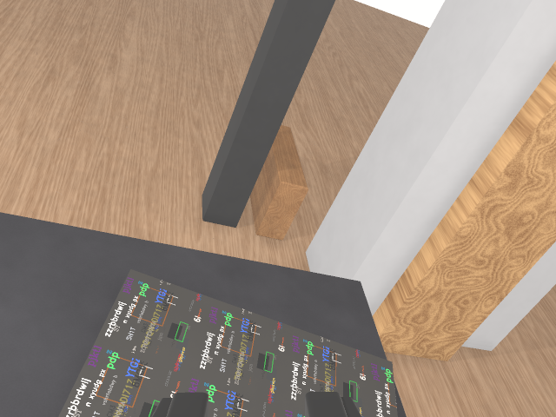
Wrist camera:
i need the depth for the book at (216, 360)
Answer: about 0.36 meters
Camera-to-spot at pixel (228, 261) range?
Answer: about 0.45 meters
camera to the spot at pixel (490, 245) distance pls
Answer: about 1.21 meters
